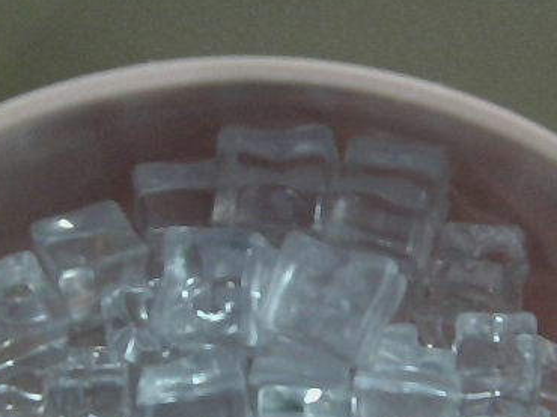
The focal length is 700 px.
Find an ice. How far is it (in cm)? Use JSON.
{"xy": [276, 173], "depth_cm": 14.3}
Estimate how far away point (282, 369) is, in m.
0.152
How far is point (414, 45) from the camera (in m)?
0.195
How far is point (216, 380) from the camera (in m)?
0.155
